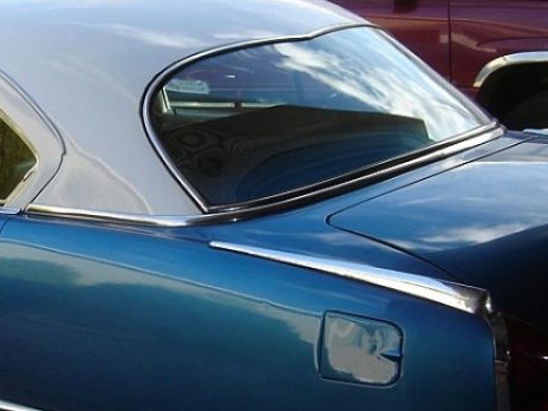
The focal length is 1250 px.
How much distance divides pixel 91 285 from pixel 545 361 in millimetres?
1144

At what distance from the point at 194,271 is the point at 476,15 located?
13.1 feet

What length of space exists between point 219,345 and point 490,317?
65 centimetres

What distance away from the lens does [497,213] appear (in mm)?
3231

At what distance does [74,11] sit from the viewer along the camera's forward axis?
3.87 meters

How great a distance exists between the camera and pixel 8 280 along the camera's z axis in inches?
133

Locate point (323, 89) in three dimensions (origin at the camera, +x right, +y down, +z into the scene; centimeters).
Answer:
(15, -35, 382)

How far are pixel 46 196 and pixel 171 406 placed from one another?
76 cm

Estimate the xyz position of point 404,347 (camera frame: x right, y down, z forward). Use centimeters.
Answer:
(29, 31, 278)

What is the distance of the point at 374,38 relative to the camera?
14.1ft

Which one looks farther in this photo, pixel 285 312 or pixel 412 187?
pixel 412 187

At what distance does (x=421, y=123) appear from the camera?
3.91 metres

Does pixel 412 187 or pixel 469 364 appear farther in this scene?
pixel 412 187

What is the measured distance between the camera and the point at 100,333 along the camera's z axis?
3180 mm

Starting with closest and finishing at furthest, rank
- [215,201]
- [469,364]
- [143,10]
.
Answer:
[469,364] → [215,201] → [143,10]

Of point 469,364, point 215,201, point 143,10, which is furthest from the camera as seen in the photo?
point 143,10

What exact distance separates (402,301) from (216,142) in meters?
0.89

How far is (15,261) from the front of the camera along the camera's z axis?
337cm

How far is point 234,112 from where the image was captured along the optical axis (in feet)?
11.8

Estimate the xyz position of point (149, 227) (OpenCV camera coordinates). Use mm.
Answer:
(-326, 57, 3255)

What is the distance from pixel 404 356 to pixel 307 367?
0.23m

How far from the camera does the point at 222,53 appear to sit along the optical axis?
372cm
